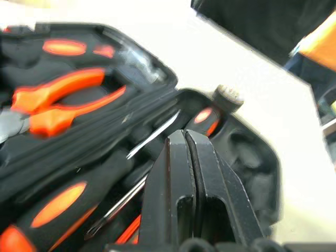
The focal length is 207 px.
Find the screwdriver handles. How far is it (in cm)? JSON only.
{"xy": [58, 205], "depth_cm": 10.3}
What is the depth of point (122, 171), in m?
0.135
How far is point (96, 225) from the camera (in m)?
0.113
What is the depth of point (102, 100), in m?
0.169
